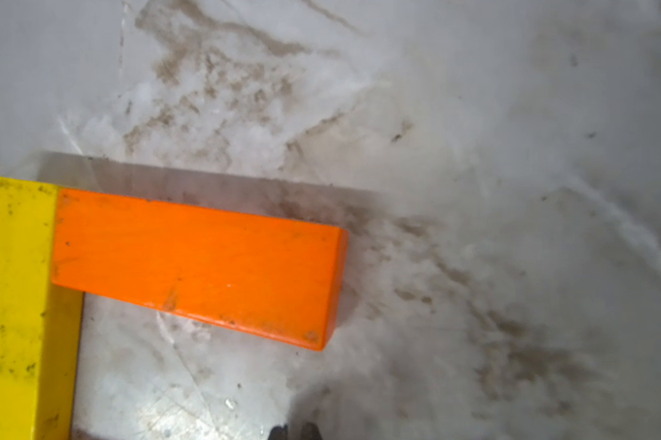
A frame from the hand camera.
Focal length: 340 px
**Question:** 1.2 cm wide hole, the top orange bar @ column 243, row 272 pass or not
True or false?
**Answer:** false

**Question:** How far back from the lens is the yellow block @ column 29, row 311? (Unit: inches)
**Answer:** ~4.2 in

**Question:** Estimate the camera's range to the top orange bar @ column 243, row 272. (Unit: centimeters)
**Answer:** ~8.7 cm

